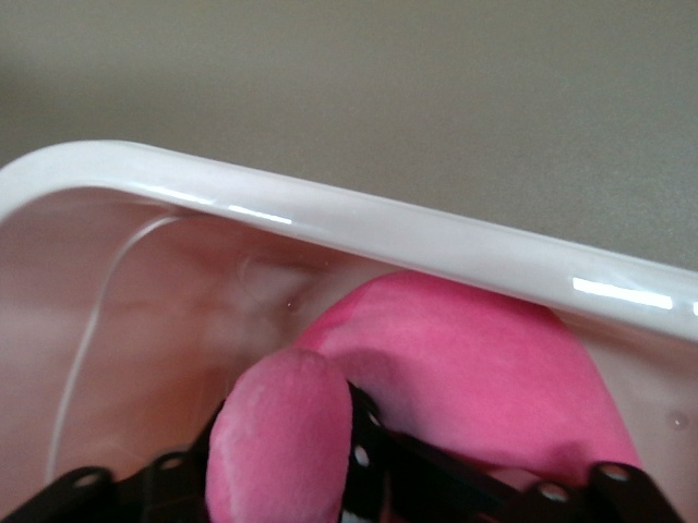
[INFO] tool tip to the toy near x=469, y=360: 6.7 centimetres
